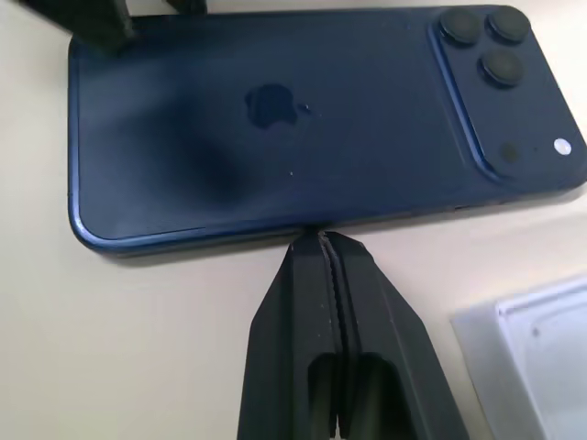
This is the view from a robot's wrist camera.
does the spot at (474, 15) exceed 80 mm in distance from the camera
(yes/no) yes
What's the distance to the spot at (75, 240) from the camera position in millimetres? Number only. 96
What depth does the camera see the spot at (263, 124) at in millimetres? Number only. 100
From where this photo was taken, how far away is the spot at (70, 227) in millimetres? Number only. 97
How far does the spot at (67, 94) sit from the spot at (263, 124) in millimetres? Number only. 55
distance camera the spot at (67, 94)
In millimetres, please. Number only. 99
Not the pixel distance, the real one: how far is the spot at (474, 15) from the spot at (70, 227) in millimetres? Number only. 141
